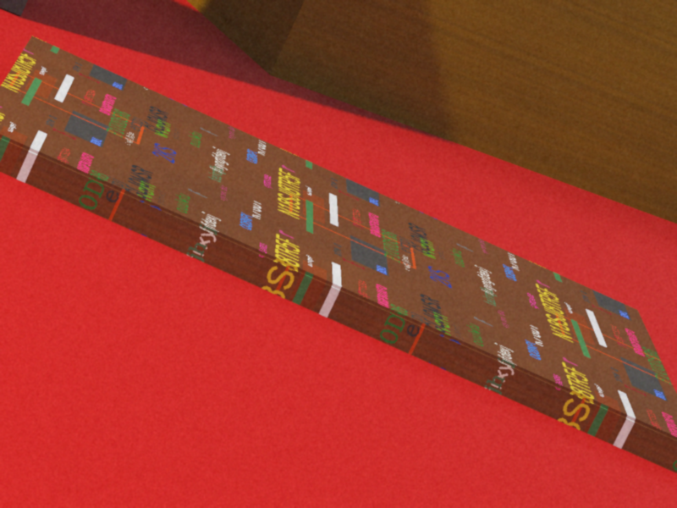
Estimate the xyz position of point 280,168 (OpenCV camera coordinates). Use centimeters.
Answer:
(-2.0, -2.9, 92.0)

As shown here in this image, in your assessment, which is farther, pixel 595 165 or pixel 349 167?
pixel 595 165

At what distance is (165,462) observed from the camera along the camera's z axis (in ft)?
1.997

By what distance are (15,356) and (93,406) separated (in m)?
0.024

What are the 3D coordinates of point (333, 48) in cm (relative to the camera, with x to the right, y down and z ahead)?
(-0.2, -8.9, 115.5)

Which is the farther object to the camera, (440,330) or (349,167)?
(349,167)

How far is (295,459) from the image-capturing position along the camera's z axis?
65.5 cm

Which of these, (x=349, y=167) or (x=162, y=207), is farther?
(x=349, y=167)

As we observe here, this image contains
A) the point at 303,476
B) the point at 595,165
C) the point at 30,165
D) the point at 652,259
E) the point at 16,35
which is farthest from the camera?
the point at 595,165

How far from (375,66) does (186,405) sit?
52.7 cm

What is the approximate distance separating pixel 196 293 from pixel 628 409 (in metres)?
0.146

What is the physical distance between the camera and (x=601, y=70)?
121.5cm

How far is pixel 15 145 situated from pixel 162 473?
0.210 meters

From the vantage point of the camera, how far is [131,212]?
2.595 feet

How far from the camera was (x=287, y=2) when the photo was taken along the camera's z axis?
3.783ft

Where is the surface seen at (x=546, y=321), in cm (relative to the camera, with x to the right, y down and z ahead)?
(6.9, 2.2, 88.2)

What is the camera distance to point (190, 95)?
1027 mm

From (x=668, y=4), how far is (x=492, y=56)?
0.293 feet

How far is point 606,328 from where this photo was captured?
91.5 cm

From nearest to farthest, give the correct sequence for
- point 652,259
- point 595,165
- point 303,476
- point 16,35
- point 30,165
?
point 303,476 → point 30,165 → point 16,35 → point 652,259 → point 595,165

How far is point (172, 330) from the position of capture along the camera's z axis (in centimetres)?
71.2

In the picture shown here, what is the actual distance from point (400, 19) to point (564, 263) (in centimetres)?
16.8

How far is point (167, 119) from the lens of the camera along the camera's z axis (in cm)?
91.2
